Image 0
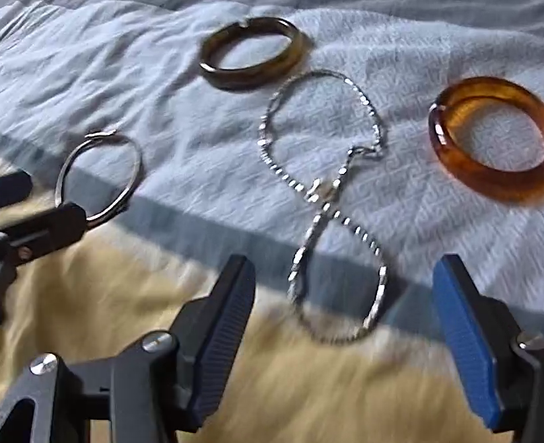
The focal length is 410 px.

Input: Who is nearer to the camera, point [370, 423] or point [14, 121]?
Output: point [370, 423]
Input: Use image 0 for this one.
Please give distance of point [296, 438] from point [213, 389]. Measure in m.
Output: around 0.076m
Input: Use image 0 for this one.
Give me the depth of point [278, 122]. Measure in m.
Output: around 0.222m
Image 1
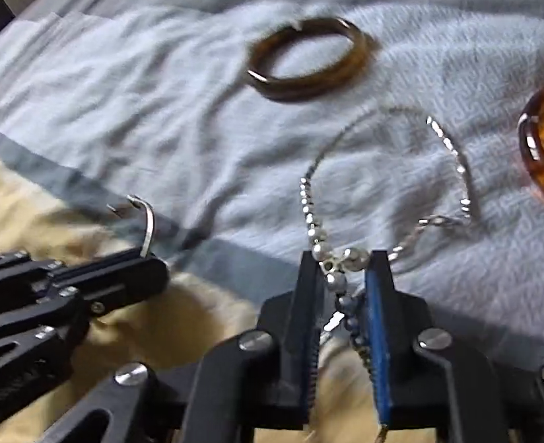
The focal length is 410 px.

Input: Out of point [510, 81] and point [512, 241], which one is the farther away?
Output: point [510, 81]
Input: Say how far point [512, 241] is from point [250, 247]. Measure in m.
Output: around 0.110m
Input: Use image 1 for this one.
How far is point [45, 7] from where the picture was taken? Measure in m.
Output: around 0.545m
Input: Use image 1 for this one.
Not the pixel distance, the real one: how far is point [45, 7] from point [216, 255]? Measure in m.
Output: around 0.630m
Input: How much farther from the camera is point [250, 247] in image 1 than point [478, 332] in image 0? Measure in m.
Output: 0.098m
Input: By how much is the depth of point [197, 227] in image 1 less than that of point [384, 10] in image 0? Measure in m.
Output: 0.052m
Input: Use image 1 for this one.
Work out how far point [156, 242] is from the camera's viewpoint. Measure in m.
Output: around 0.206m
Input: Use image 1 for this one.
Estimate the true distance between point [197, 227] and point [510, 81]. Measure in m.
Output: around 0.171m
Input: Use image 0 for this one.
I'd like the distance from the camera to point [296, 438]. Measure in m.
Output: around 0.144m
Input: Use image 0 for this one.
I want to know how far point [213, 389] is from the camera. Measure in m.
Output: around 0.087m
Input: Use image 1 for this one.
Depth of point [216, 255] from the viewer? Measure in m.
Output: around 0.186m
